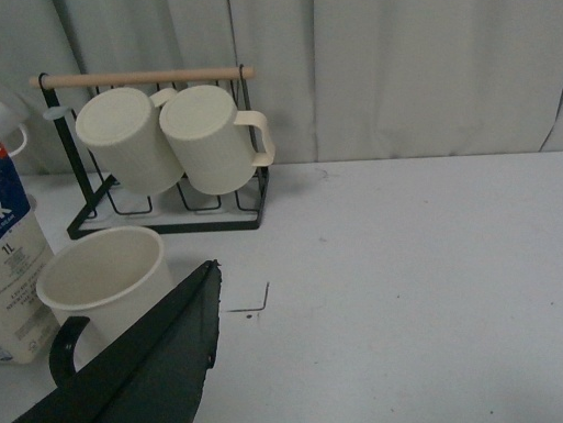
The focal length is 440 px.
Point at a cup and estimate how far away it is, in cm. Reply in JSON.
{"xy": [204, 126], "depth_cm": 42.0}
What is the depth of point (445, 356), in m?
0.367
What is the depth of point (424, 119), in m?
0.604
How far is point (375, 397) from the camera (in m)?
0.339
